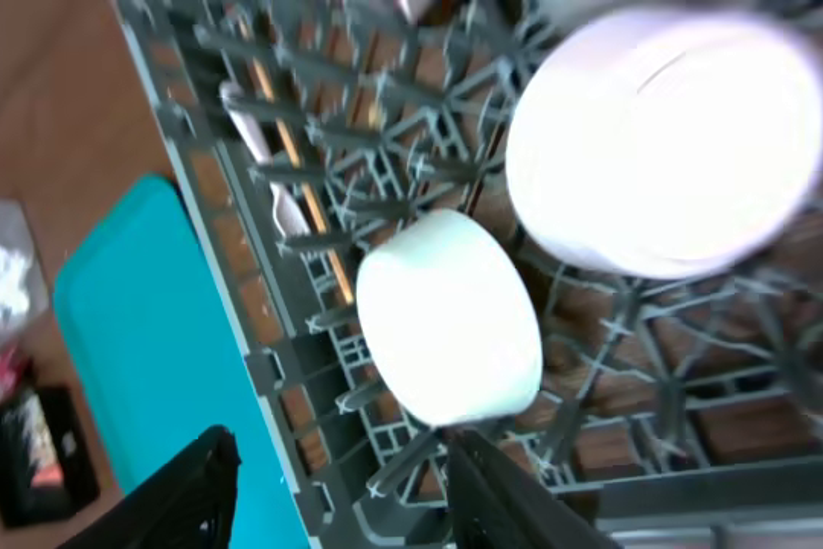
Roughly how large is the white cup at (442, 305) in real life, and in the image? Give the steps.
True span ≈ 10.6 cm
Opposite edges: (412, 225), (485, 418)
Apparent span = √((485 - 412)² + (418 - 225)²) = 206 px
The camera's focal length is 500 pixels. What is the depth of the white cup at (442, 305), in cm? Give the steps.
Depth = focal length · true span / apparent span = 500 · 10.6 / 206 = 25.7 cm
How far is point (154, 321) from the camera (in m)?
0.550
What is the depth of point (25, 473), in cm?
74.4
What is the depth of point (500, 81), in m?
0.299
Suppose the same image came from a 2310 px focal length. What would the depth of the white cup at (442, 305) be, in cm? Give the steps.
Depth = focal length · true span / apparent span = 2310 · 10.6 / 206 = 118.9 cm
